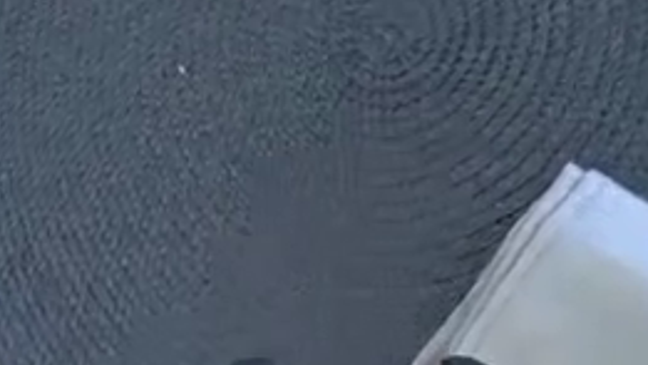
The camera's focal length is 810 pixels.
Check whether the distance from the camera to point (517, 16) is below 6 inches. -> No
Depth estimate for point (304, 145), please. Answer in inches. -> 10.7
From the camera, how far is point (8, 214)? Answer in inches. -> 12.0
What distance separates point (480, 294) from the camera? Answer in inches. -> 9.0
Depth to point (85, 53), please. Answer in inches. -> 12.0
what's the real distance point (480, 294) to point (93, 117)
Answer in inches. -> 6.2
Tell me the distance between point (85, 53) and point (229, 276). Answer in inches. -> 4.1
